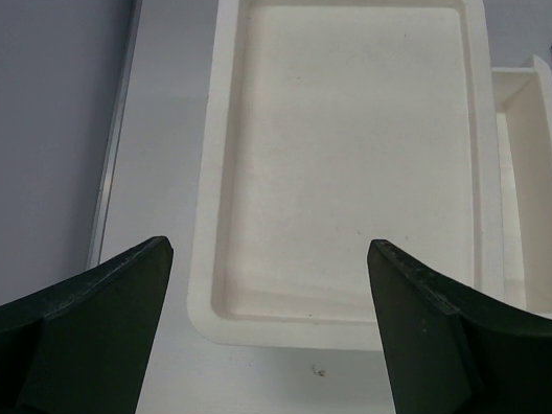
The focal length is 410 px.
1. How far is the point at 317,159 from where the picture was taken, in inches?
11.2 in.
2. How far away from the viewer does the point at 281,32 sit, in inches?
12.1 in.
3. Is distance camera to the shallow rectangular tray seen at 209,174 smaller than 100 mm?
No.
